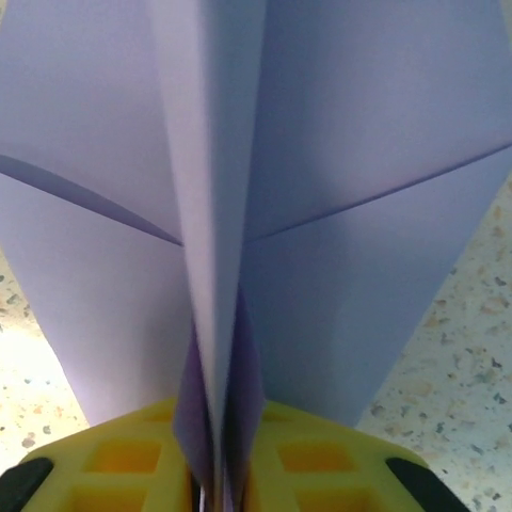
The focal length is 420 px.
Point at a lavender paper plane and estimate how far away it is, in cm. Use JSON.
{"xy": [181, 164], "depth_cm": 8.4}
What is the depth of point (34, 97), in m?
0.084
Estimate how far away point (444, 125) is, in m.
0.080
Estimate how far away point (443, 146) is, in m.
0.081
